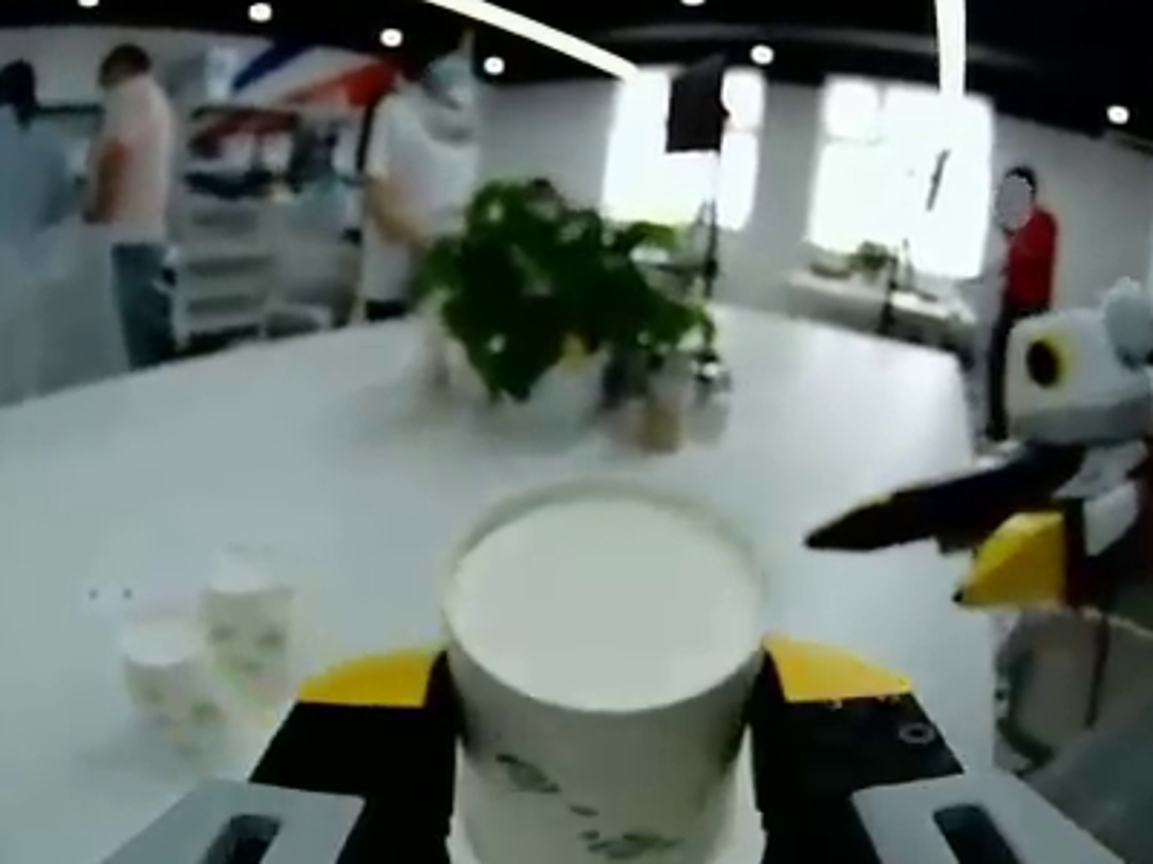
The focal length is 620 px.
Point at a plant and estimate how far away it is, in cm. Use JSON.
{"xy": [540, 286], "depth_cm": 67.3}
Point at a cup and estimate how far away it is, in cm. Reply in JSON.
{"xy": [603, 603], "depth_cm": 9.0}
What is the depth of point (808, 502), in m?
0.670
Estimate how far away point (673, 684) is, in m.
0.077
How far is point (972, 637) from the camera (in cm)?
42.7
